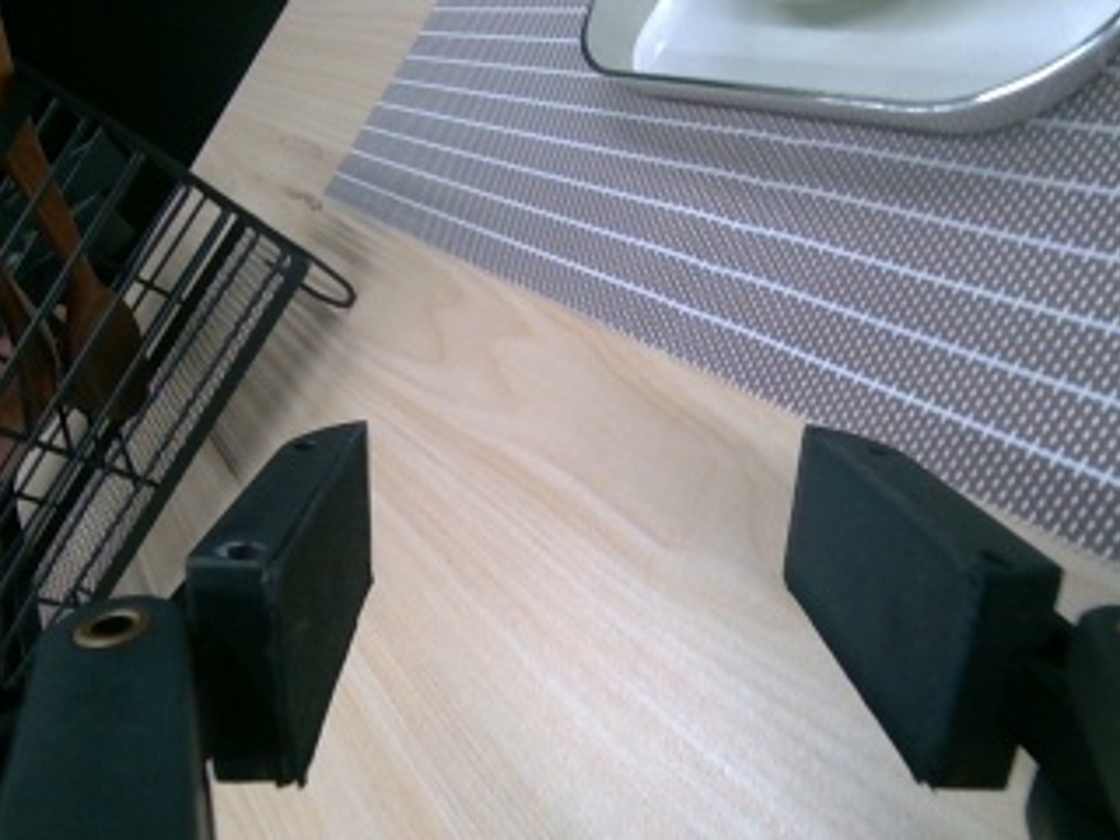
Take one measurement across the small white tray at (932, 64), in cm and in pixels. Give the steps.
Physical size ≈ 12.9 cm
Edges: (593, 66), (1100, 66)
Size in the image = 1100 - 593 = 507 px
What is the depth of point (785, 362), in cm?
17.4
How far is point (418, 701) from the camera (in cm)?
21.1
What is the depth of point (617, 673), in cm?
17.5
